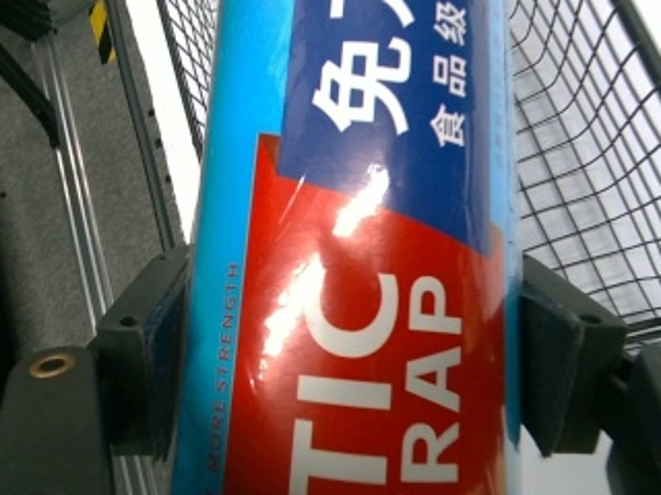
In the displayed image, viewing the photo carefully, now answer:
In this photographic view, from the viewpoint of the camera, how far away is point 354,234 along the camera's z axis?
6.3 cm

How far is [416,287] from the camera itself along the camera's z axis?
0.063m

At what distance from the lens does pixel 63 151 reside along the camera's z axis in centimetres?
112.4

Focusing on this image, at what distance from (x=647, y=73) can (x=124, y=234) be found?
3.535ft

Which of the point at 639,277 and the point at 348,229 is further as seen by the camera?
the point at 639,277

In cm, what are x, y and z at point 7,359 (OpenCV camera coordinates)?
(-77.5, 27.1, 100.5)

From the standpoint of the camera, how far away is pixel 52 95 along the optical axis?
1157 millimetres

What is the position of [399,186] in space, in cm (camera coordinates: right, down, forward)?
(1.0, -0.9, 6.5)

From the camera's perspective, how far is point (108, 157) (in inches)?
42.37

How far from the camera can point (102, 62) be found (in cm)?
112.0

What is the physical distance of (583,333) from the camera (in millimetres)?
70

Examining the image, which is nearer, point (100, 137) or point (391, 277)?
point (391, 277)

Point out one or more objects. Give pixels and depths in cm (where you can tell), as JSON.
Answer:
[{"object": "wire basket", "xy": [616, 176]}, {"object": "plastic wrap box", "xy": [360, 269], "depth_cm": 6.2}]

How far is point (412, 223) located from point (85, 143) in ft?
4.106

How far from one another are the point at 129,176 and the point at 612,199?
1.055 m

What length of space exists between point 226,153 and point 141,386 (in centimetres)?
3.9

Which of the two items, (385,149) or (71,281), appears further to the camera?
(71,281)

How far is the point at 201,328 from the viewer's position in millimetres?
67
